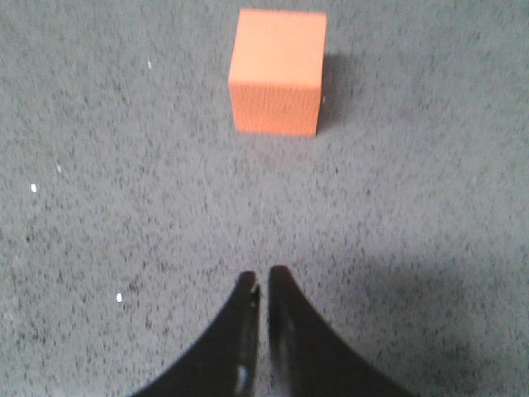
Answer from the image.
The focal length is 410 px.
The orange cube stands 5.9cm high.
